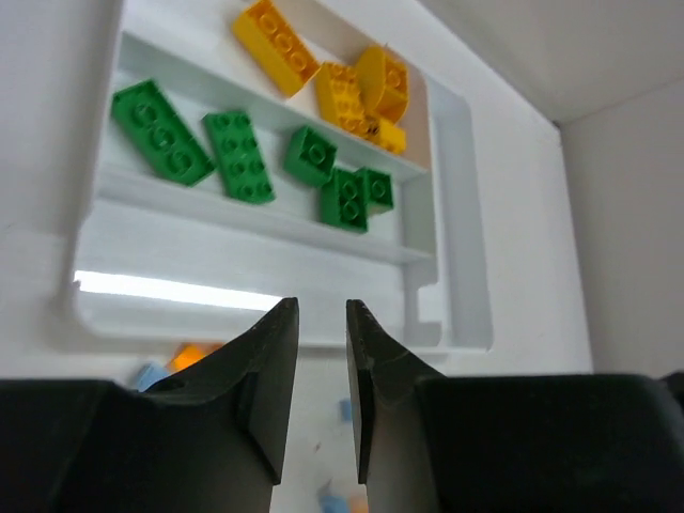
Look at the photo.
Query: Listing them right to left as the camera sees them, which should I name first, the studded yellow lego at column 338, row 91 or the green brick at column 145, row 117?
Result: the studded yellow lego
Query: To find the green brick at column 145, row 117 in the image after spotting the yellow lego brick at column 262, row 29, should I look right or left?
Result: left
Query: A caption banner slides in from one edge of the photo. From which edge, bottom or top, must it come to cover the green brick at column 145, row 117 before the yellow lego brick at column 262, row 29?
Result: bottom
